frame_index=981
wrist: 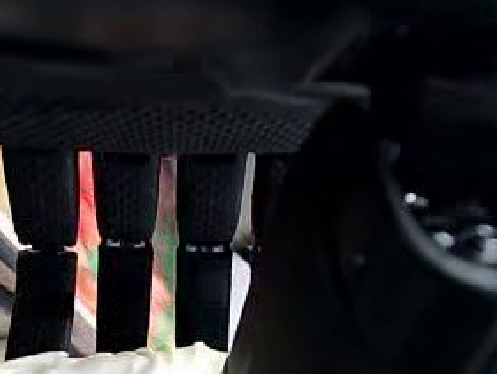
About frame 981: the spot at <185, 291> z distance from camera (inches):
6
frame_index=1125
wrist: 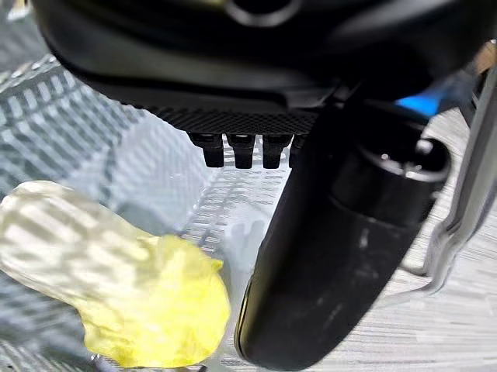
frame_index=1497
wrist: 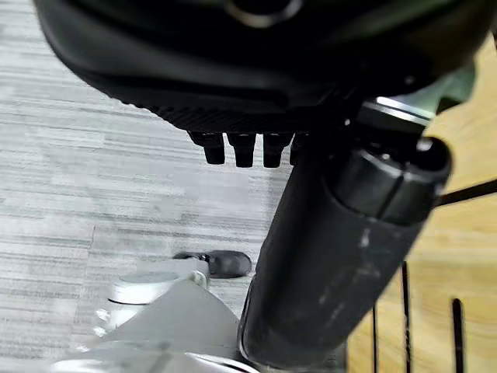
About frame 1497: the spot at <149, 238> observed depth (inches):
23
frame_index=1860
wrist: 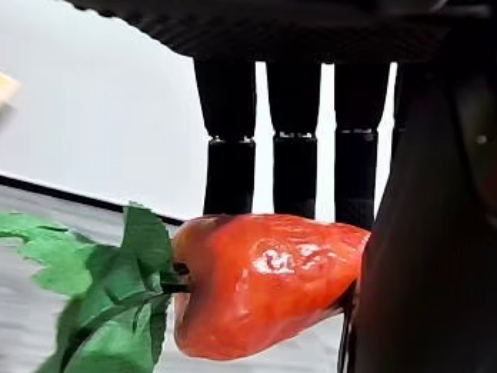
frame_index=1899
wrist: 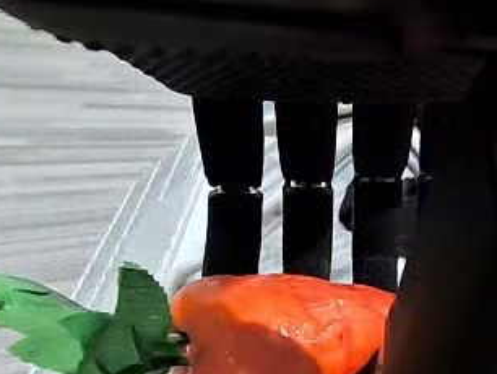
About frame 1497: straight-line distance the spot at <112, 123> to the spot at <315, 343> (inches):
29
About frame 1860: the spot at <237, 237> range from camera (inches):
5
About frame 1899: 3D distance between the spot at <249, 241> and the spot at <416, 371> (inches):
4
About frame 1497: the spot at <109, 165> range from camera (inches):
24
